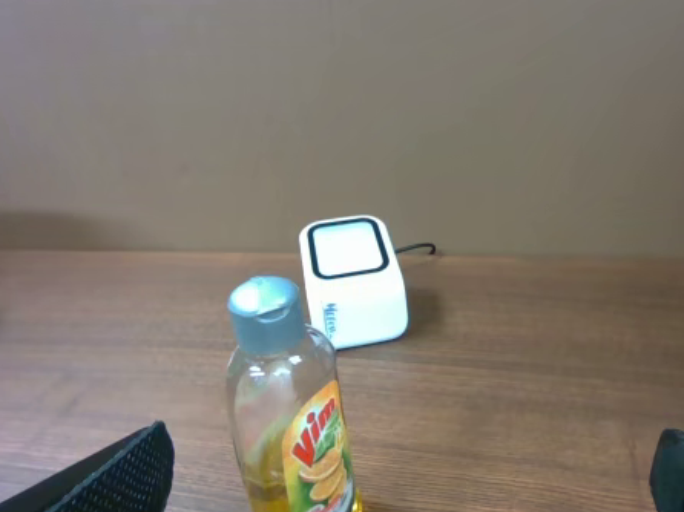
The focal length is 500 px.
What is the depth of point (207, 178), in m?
0.663
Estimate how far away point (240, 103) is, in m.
0.608
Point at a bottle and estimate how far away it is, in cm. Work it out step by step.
Pixel: (282, 379)
Edge pixels: (230, 424), (341, 404)
Apparent size = sqrt((341 - 230)^2 + (424 - 404)^2) = 113 px
Real size ≈ 5.4 cm
Depth = focal length * real size / apparent size = 500 * 5.4 / 113 = 23.9 cm
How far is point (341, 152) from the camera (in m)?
0.610
